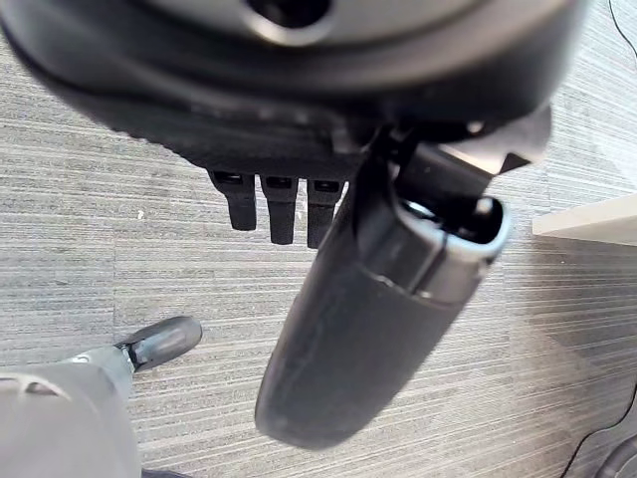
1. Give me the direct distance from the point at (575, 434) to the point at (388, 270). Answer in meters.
1.22
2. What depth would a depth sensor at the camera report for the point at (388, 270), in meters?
0.06
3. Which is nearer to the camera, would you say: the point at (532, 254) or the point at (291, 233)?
point at (291, 233)
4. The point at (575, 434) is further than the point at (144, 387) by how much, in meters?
0.34
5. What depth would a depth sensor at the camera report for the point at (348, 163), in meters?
0.07
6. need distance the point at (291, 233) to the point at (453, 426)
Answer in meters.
0.79
